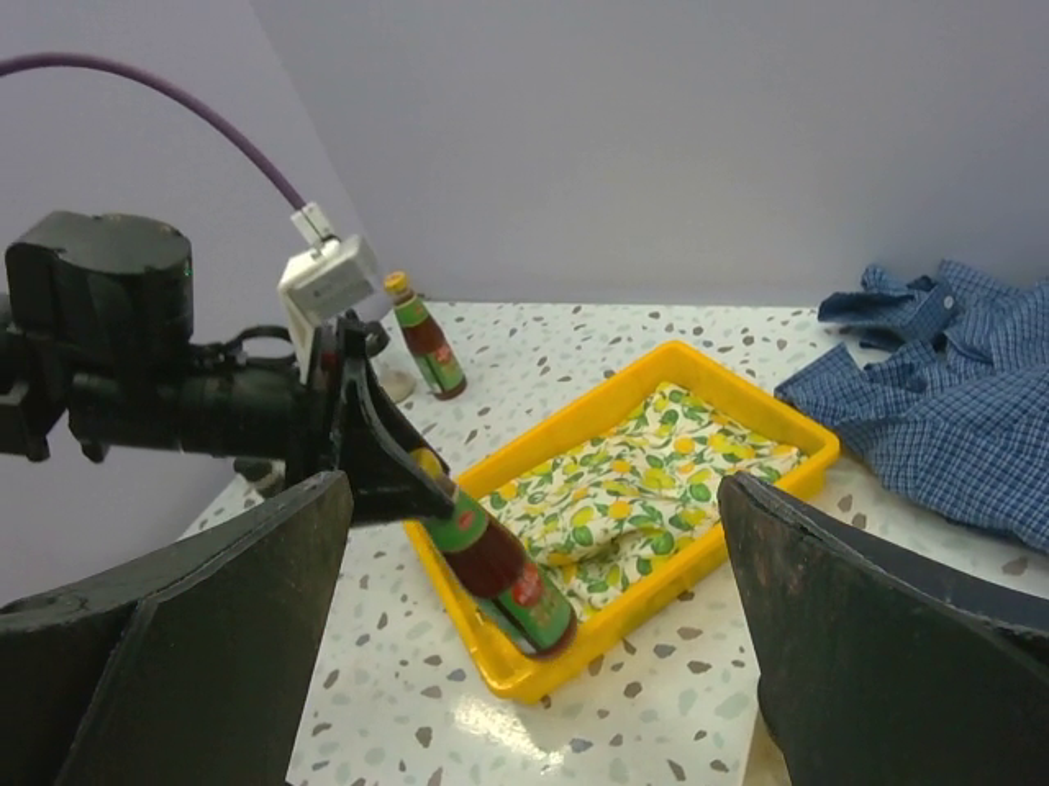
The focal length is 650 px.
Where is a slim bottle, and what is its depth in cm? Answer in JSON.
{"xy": [423, 336], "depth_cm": 84.1}
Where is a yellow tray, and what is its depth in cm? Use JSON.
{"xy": [518, 678], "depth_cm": 50.0}
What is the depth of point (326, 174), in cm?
106.1
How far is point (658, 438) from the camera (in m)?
0.703
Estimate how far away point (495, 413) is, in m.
0.852
